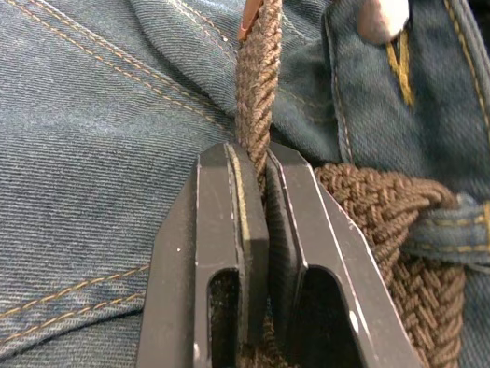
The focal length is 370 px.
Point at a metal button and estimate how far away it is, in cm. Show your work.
Location: (384, 15)
Endpoints: (363, 4), (405, 25)
Apparent size = √((405 − 363)² + (25 − 4)²) = 47 px
True size ≈ 1.4 cm
Depth = focal length × true size ÷ apparent size = 370 × 1.4 ÷ 47 = 11.0 cm
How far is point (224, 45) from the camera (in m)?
0.151
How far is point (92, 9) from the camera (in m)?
0.165
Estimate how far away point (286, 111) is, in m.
0.127
